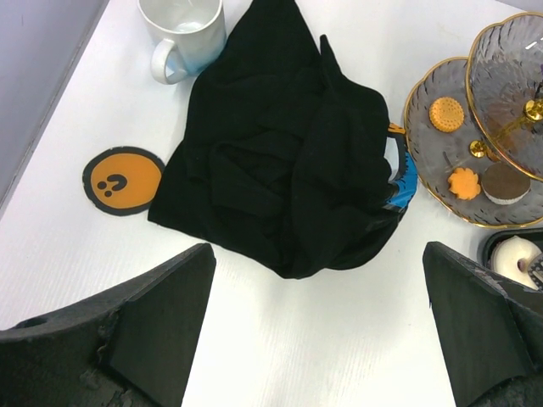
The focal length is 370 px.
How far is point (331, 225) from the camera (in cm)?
37.2
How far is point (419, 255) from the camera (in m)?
0.45
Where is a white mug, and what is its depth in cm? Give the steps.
Pixel: (186, 21)
Edges: (155, 42), (226, 34)
Apparent size = √((226 − 155)² + (42 − 34)²) = 71 px
True size ≈ 7.8 cm
Distance from the camera = focal length × true size ÷ apparent size = 370 × 7.8 ÷ 71 = 40.6 cm
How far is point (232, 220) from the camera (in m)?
0.39
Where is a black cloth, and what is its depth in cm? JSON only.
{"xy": [276, 190], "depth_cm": 39.4}
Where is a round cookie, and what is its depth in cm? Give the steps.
Pixel: (445, 109)
Edges: (446, 97), (446, 131)
Apparent size = 131 − 97 = 34 px
True size ≈ 4.8 cm
Distance from the camera = focal length × true size ÷ apparent size = 370 × 4.8 ÷ 34 = 52.2 cm
